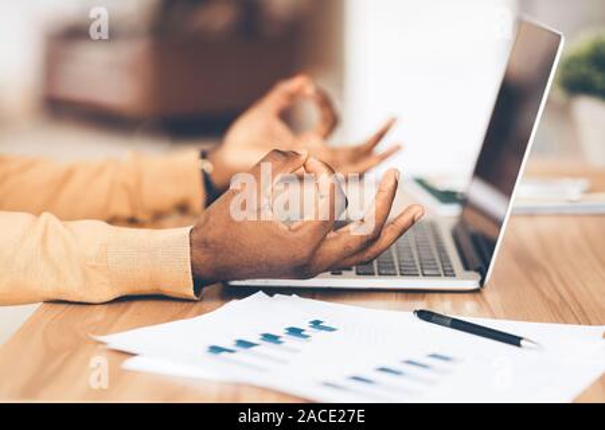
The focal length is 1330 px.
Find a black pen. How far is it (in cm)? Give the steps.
Location: (475, 329)
Endpoints: (414, 312), (538, 347)
Size in the image = sqrt((538 - 414)^2 + (347 - 312)^2) = 129 px
Actual size: about 10.3 cm
Distance = focal length * actual size / size in the image = 1330 * 10.3 / 129 = 106.2 cm
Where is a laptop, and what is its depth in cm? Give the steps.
Location: (483, 196)
Endpoints: (394, 288), (561, 35)
Size in the image = sqrt((561 - 394)^2 + (288 - 35)^2) = 303 px
Actual size: about 29.2 cm
Distance = focal length * actual size / size in the image = 1330 * 29.2 / 303 = 128.2 cm
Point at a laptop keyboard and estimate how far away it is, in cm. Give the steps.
Location: (412, 255)
Endpoints: (332, 273), (444, 247)
Size in the image = sqrt((444 - 332)^2 + (273 - 247)^2) = 115 px
Actual size: about 10.8 cm
Distance = focal length * actual size / size in the image = 1330 * 10.8 / 115 = 124.9 cm
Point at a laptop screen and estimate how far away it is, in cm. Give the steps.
Location: (510, 132)
Endpoints: (483, 264), (542, 27)
Size in the image = sqrt((542 - 483)^2 + (264 - 27)^2) = 244 px
Actual size: about 24.1 cm
Distance = focal length * actual size / size in the image = 1330 * 24.1 / 244 = 131.4 cm
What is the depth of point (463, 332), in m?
1.07
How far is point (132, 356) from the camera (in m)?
1.03
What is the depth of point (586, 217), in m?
1.50
